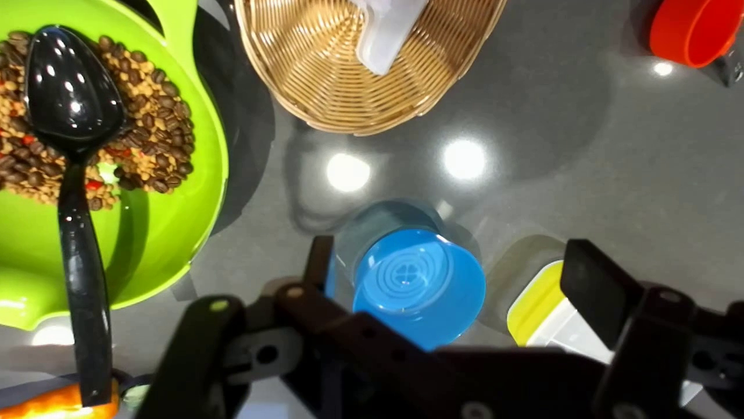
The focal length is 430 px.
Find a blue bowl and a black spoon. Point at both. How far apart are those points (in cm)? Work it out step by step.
Blue bowl: pixel (419, 278), depth ≈ 41.3 cm
Black spoon: pixel (73, 99), depth ≈ 26.7 cm
Gap across the image ≈ 27.0 cm
Depth gap = 41.3 - 26.7 = 14.6 cm
Total distance = √(gap across the image² + depth gap²) = √(27.0² + 14.6²) = 30.7 cm
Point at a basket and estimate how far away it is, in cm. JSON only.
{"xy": [300, 34], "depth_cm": 29.6}
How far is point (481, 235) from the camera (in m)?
0.41
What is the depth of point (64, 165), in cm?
28.8
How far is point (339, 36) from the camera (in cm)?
30.6
